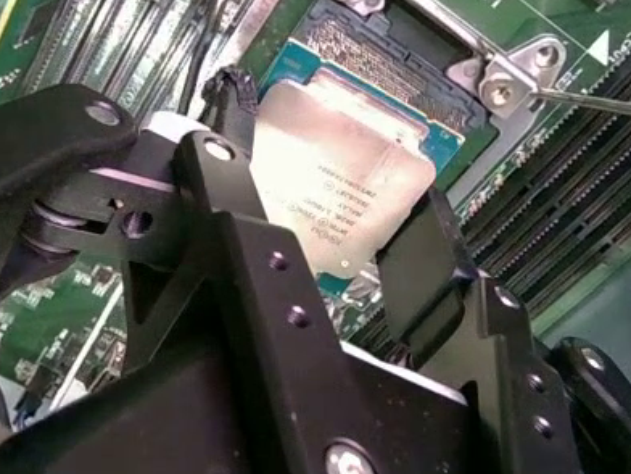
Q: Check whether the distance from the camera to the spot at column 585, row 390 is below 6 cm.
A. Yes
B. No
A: B
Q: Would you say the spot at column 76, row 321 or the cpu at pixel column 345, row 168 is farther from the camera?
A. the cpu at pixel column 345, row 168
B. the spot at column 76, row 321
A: B
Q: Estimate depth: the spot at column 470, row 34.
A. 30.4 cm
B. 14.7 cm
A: B
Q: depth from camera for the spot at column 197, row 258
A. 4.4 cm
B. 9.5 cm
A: B
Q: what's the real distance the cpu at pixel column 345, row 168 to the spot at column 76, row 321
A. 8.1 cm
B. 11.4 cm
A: B
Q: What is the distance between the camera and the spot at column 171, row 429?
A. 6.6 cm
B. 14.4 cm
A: A
